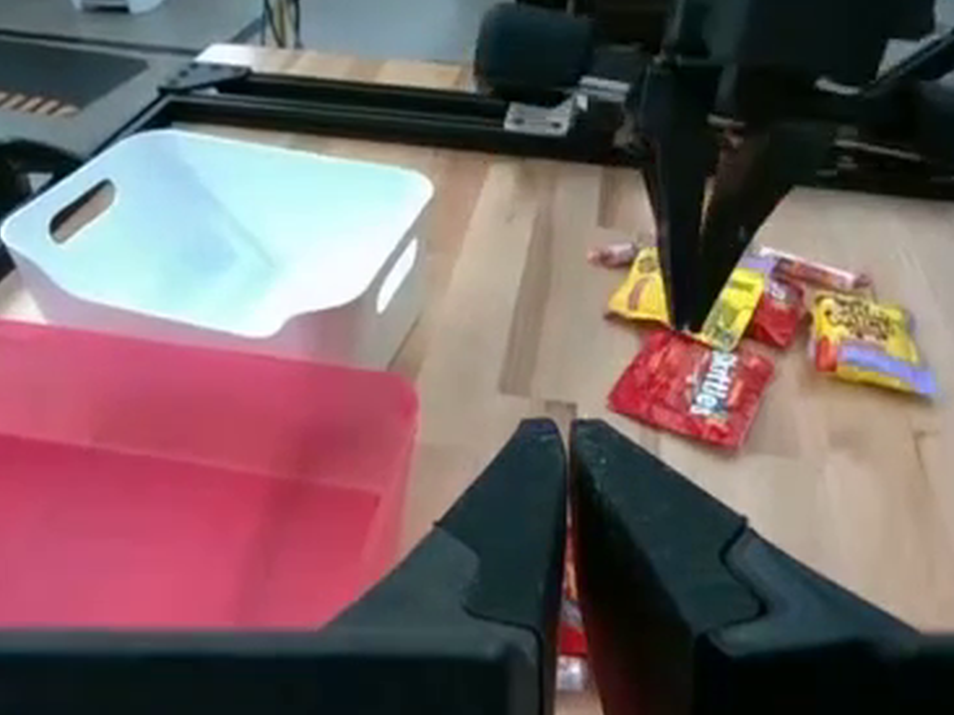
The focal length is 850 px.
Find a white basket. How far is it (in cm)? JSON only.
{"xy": [250, 250], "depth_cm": 53.3}
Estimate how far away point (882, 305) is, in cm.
51.1
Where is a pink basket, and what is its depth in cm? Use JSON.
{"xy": [6, 477], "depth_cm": 39.3}
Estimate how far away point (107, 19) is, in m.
3.419
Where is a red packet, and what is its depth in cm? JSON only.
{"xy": [687, 388], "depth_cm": 45.6}
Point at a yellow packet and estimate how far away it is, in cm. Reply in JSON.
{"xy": [866, 352], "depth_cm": 47.3}
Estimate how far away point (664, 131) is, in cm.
28.7
